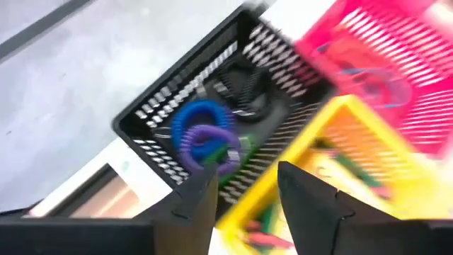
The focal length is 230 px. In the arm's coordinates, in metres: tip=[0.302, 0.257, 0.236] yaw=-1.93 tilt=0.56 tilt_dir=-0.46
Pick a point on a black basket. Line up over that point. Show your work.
Black basket: pixel (243, 36)
Going straight down, the gripper lands at: (233, 173)
Gap right in the picture: about 0.009 m
Gap up in the picture: about 0.129 m
Picture right, in the arm's axes = (cos(yaw), sin(yaw)) = (cos(-1.93), sin(-1.93)) = (-0.352, -0.936)
Picture up, in the arm's axes = (-sin(yaw), cos(yaw)) = (0.936, -0.352)
Move = gap right * picture right + gap up * picture up = 0.009 * (-0.352, -0.936) + 0.129 * (0.936, -0.352) = (0.118, -0.054) m
Target = tip + move = (0.302, 0.257) + (0.118, -0.054) = (0.420, 0.203) m
Length of the move = sqrt(0.118^2 + (-0.054)^2) = 0.130 m
Lined up before the move (within 0.02 m)? 0.130 >= 0.02, so no
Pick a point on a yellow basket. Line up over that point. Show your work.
Yellow basket: pixel (347, 123)
Going straight down, the gripper lands at: (233, 173)
Gap right in the picture: about 0.098 m
Gap up in the picture: about 0.042 m
Picture right, in the arm's axes = (cos(yaw), sin(yaw)) = (cos(-1.93), sin(-1.93)) = (-0.352, -0.936)
Picture up, in the arm's axes = (-sin(yaw), cos(yaw)) = (0.936, -0.352)
Move = gap right * picture right + gap up * picture up = 0.098 * (-0.352, -0.936) + 0.042 * (0.936, -0.352) = (0.005, -0.107) m
Target = tip + move = (0.302, 0.257) + (0.005, -0.107) = (0.307, 0.150) m
Length of the move = sqrt(0.005^2 + (-0.107)^2) = 0.107 m
Lined up before the move (within 0.02 m)? 0.107 >= 0.02, so no
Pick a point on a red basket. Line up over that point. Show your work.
Red basket: pixel (381, 52)
Going straight down, the gripper lands at: (233, 173)
Gap right in the picture: about 0.157 m
Gap up in the picture: about 0.124 m
Picture right, in the arm's axes = (cos(yaw), sin(yaw)) = (cos(-1.93), sin(-1.93)) = (-0.352, -0.936)
Picture up, in the arm's axes = (-sin(yaw), cos(yaw)) = (0.936, -0.352)
Move = gap right * picture right + gap up * picture up = 0.157 * (-0.352, -0.936) + 0.124 * (0.936, -0.352) = (0.061, -0.191) m
Target = tip + move = (0.302, 0.257) + (0.061, -0.191) = (0.363, 0.066) m
Length of the move = sqrt(0.061^2 + (-0.191)^2) = 0.201 m
Lined up before the move (within 0.02 m)? 0.201 >= 0.02, so no
